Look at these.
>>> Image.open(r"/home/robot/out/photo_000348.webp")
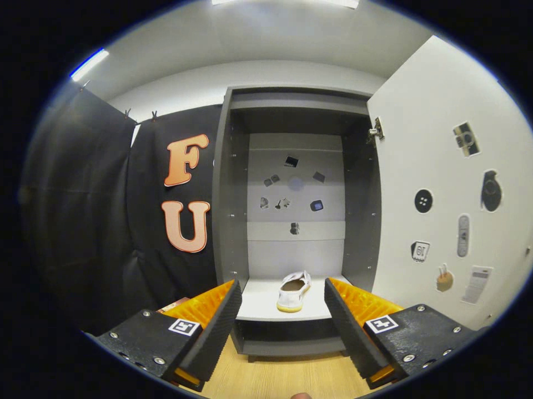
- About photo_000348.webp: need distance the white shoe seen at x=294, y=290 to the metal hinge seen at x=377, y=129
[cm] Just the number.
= 48.2
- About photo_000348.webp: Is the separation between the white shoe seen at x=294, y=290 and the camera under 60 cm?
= yes
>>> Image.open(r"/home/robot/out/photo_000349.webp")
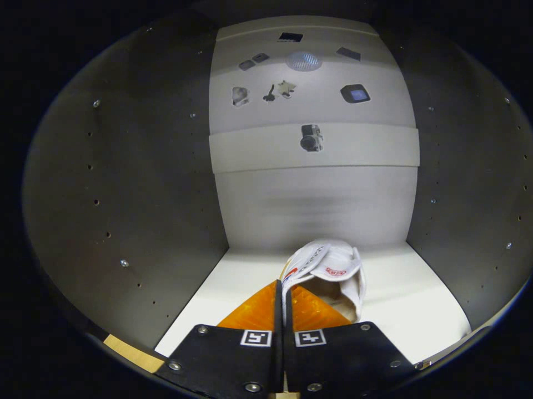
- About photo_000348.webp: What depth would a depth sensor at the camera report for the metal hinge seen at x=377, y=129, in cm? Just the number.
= 31.3
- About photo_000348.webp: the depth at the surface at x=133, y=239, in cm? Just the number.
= 82.7
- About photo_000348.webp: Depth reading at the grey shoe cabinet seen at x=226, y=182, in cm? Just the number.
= 39.0
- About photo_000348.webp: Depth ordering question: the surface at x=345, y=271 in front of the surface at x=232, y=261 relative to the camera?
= no
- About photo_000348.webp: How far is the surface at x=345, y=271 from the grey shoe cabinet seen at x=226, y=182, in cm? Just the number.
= 51.4
